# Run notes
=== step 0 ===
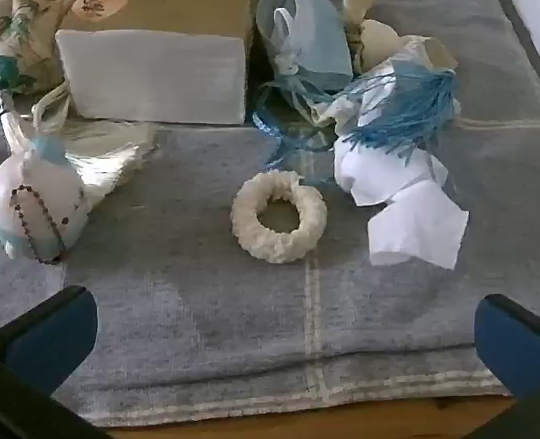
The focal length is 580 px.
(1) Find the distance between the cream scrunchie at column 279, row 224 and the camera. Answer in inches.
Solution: 10.7 inches.
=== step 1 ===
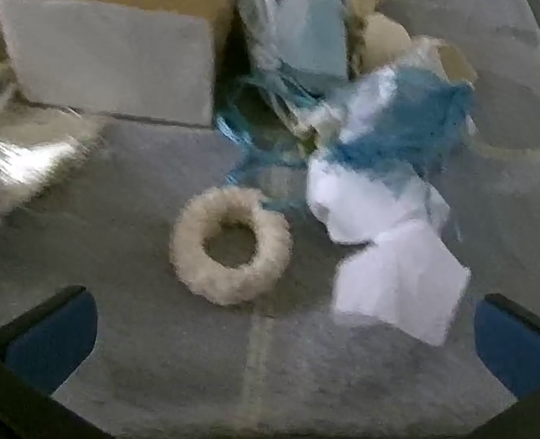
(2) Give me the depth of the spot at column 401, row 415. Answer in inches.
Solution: 7.0 inches.
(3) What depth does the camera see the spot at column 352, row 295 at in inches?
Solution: 6.7 inches.
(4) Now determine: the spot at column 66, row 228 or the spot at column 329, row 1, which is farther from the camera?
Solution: The spot at column 329, row 1.
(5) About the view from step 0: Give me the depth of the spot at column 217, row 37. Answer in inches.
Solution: 10.4 inches.
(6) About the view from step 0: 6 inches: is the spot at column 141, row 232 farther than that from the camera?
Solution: Yes.
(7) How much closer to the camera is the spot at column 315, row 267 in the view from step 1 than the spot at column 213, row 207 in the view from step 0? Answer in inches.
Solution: 2.5 inches.
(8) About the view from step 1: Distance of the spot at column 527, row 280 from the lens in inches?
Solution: 8.4 inches.
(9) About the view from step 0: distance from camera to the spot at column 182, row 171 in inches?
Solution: 11.4 inches.
